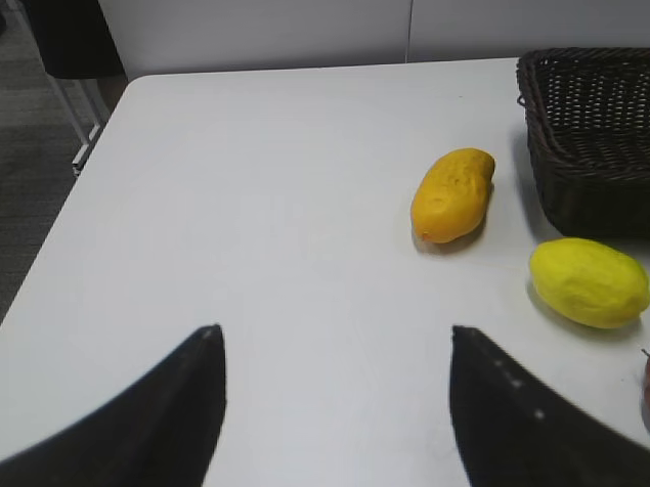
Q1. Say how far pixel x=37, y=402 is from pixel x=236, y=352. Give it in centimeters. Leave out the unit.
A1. 15.3

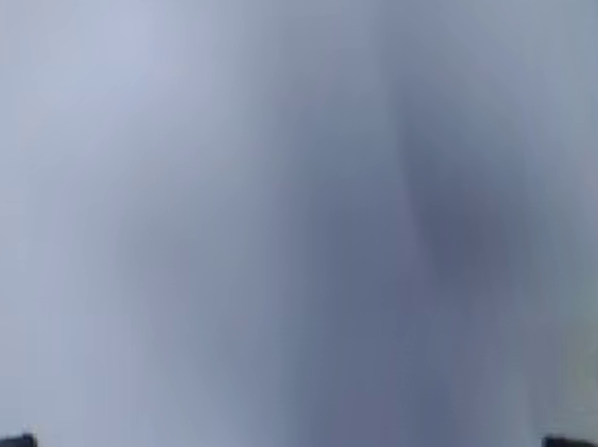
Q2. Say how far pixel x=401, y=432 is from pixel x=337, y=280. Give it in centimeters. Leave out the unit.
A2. 5.3

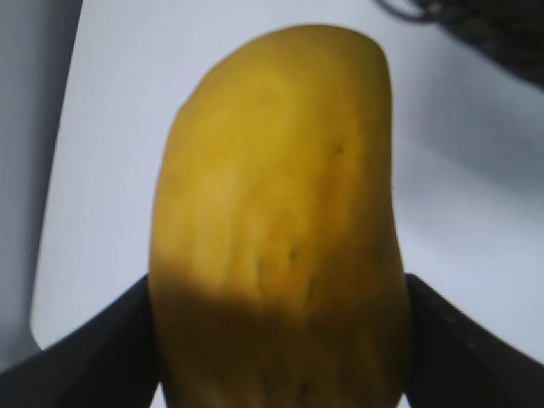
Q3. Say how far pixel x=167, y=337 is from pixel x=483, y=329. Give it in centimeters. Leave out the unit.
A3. 6.6

